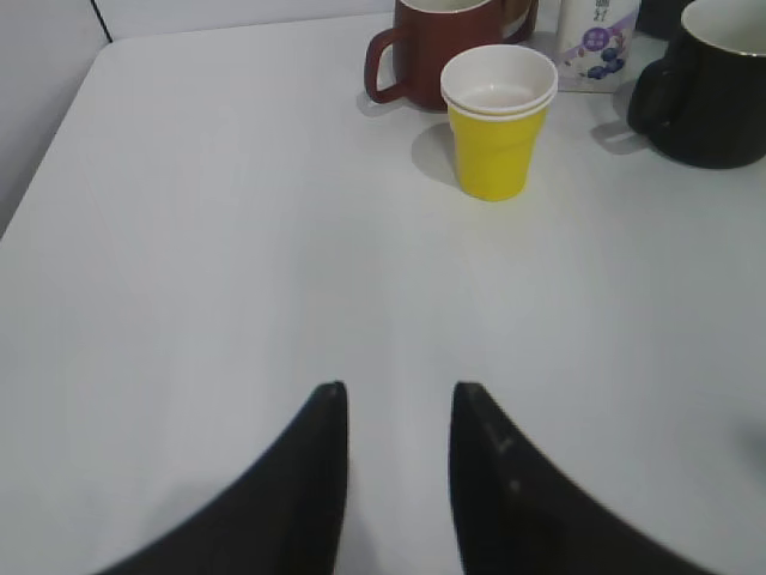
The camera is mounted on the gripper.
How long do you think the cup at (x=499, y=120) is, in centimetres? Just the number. 10.1
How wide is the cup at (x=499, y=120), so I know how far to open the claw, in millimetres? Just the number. 57
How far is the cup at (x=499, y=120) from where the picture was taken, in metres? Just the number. 0.349
